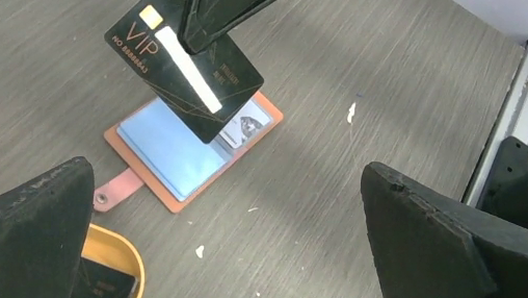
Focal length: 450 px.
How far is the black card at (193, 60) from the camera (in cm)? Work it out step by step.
Actual span ≈ 8.0 cm
Edge pixels: (138, 3), (239, 109)
Span in the image = √((239 - 138)² + (109 - 3)²) = 146 px
Depth = focal length × actual span / span in the image = 450 × 8.0 / 146 = 24.7 cm
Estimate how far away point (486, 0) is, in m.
0.651
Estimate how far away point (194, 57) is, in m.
0.249
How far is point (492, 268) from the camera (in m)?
0.074
